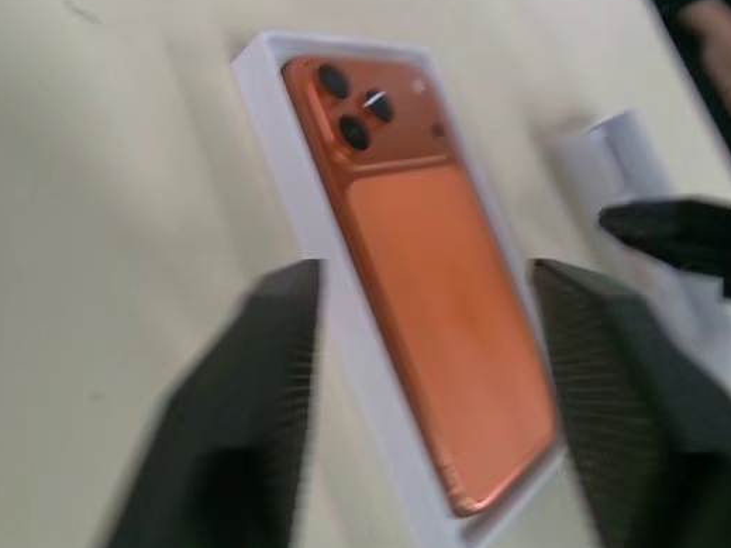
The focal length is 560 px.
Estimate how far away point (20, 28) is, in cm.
15.0
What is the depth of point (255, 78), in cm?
18.9
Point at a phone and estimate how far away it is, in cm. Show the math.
Position in the image: (419, 234)
Endpoints: (349, 60), (515, 479)
Span in pixels = sqrt((515 - 349)^2 + (479 - 60)^2) = 451 px
Real span ≈ 15.8 cm
Distance = focal length * real span / span in pixels = 560 * 15.8 / 451 = 19.6 cm
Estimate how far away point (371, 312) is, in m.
0.170
